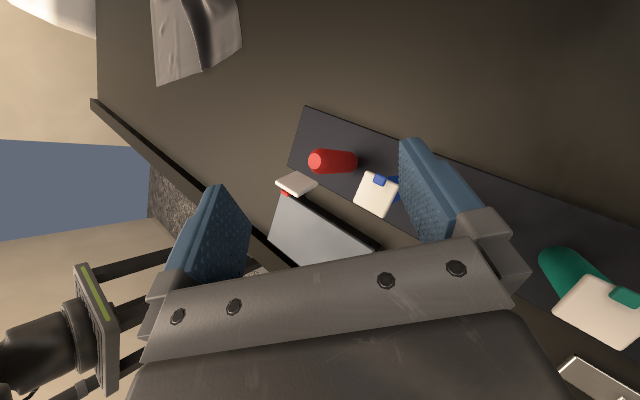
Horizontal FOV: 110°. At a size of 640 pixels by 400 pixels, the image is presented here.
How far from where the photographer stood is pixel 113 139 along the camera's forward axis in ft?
5.748

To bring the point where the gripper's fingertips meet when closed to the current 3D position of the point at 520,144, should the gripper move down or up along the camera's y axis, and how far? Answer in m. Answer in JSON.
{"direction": "up", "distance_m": 0.042}

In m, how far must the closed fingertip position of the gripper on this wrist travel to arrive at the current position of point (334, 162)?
0.103

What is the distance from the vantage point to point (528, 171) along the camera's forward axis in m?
0.198

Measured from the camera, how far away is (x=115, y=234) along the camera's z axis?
2.050 meters

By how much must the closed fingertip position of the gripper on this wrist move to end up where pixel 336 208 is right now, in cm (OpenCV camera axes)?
(2.5, 1.9, 18.1)

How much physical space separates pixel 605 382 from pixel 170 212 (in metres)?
2.649

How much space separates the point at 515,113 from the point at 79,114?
7.595 feet

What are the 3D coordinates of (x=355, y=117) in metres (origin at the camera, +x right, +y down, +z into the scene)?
(0.044, -0.102, 0.281)

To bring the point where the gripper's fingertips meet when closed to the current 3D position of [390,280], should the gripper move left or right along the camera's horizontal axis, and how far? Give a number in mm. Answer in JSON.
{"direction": "right", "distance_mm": 21}

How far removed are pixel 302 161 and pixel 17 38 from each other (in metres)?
2.036

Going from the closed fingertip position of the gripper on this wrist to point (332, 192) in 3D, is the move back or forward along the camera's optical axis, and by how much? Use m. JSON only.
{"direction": "forward", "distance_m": 0.182}

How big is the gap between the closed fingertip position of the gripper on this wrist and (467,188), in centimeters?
7.4

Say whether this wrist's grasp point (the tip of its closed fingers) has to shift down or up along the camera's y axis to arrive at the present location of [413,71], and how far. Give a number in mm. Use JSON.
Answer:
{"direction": "up", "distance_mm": 128}

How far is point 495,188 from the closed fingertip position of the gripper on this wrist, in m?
0.176

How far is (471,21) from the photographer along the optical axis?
0.207 m

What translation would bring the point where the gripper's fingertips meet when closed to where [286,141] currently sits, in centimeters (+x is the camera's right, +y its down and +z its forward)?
(-4.9, -8.2, 21.6)

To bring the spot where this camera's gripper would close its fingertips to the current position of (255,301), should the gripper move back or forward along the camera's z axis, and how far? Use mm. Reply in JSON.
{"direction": "back", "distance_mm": 67}

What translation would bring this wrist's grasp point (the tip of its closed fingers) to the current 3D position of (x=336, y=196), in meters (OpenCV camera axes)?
(0.025, 0.002, 0.179)

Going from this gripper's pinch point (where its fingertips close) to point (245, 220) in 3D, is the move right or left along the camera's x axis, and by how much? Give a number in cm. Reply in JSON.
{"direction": "left", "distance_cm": 4.4}
